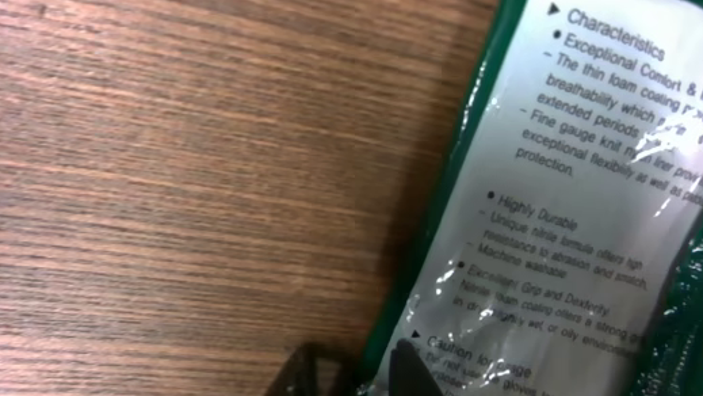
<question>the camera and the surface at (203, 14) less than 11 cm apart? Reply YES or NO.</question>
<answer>YES</answer>
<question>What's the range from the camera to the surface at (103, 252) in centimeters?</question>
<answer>about 8.5 cm</answer>
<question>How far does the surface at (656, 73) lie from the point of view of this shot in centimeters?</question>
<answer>about 8.8 cm</answer>
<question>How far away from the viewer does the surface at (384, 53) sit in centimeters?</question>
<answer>about 8.6 cm</answer>
